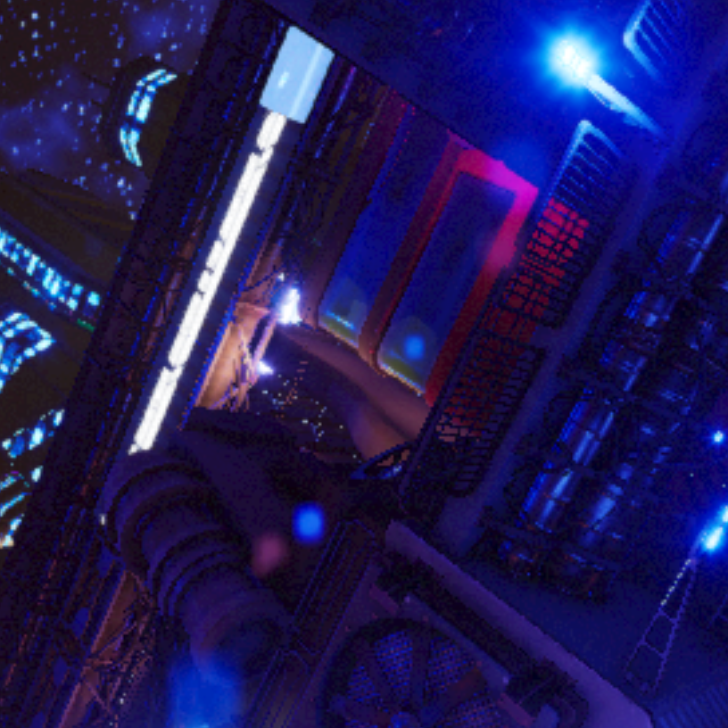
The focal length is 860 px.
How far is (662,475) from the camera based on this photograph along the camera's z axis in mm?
15867

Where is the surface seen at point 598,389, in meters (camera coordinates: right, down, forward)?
(4.19, 0.50, 15.26)

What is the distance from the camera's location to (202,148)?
4837 cm

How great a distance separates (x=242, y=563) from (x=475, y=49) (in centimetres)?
1372

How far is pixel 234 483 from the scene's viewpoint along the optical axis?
26497 mm

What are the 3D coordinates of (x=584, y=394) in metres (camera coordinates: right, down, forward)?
(3.87, 0.58, 14.97)

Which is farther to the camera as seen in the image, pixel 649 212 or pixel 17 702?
pixel 17 702

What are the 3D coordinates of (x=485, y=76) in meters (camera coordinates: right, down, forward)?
(2.67, -6.21, 19.16)

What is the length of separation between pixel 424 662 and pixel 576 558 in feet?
12.8

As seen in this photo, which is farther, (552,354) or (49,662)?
(49,662)

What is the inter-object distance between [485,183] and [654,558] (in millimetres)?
21639

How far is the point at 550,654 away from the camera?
13.5m

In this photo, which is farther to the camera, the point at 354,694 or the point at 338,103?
the point at 338,103

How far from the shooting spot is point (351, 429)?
175 feet

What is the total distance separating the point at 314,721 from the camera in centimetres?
1494

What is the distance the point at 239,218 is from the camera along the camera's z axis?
47.2m

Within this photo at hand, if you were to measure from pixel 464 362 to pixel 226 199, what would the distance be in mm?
37119

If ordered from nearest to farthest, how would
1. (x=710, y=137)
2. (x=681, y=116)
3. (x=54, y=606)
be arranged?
(x=681, y=116), (x=710, y=137), (x=54, y=606)

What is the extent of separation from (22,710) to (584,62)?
182 feet

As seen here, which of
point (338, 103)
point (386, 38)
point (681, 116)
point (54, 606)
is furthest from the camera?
point (54, 606)

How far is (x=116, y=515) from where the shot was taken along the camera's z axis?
25365 millimetres

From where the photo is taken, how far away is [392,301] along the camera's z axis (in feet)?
139

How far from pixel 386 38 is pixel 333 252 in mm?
28534
